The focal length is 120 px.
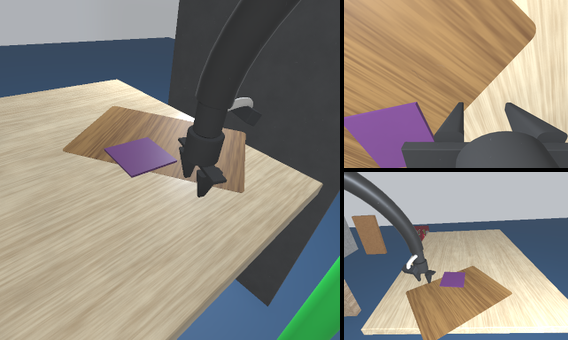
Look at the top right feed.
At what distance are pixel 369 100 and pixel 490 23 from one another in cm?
15.9

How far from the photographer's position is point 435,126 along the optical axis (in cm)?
15.5

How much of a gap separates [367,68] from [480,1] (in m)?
0.13

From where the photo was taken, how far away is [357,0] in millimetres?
104

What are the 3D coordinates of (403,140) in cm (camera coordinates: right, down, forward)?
(-7.0, 7.6, 16.4)

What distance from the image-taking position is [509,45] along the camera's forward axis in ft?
0.35

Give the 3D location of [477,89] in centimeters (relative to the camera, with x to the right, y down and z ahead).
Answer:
(2.4, 0.6, 12.7)

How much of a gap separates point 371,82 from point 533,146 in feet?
0.52

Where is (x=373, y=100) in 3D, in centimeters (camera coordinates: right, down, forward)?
(-9.7, 1.9, 14.6)

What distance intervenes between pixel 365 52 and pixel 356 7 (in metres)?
0.04

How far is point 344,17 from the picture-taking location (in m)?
0.11

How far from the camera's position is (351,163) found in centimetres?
20.5

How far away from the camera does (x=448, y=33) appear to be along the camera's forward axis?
0.351ft

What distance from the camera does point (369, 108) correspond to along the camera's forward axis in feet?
0.50

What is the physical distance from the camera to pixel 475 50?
0.11 metres

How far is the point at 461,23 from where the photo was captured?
10.2 centimetres
